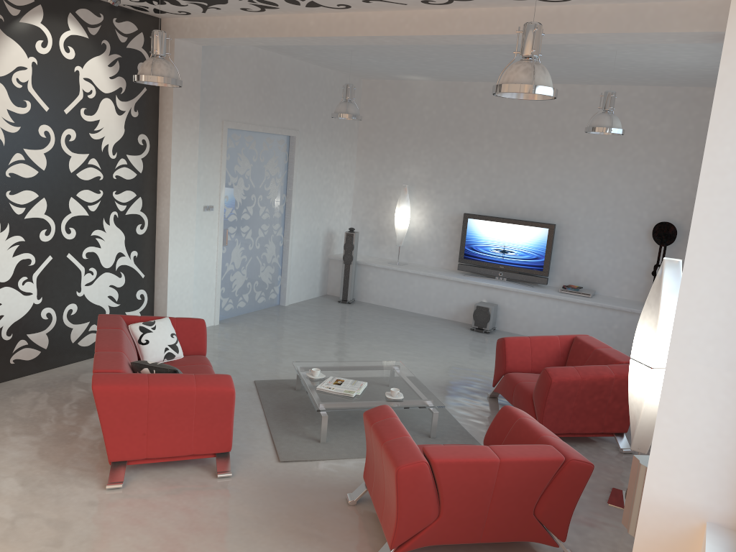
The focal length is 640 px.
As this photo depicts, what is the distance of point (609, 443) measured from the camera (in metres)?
5.58

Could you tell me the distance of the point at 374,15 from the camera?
17.9 ft

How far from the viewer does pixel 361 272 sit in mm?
10124

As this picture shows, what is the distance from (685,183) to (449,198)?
328 centimetres

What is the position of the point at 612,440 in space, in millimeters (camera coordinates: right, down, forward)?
(2164, 1459, 5636)

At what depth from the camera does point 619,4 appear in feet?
14.9

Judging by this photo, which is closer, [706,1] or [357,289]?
[706,1]

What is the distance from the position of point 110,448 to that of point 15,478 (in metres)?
0.65

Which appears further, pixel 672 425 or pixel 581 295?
pixel 581 295

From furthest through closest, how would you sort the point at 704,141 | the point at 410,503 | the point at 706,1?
the point at 704,141 → the point at 706,1 → the point at 410,503

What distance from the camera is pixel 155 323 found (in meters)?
5.54

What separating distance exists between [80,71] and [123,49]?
1.82ft

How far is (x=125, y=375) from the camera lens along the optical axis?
4.23 m

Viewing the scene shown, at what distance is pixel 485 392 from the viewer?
6.58 metres

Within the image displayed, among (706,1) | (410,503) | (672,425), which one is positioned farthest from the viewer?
(706,1)

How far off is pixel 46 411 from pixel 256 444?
180 centimetres

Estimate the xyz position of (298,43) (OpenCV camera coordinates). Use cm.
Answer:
(-68, -227, 622)

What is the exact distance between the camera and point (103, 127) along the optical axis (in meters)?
6.24

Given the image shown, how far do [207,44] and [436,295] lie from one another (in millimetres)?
4755

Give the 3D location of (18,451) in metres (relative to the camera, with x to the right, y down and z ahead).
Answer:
(-2.50, 1.25, 4.55)

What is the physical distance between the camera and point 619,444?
17.8ft

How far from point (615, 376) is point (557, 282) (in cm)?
408
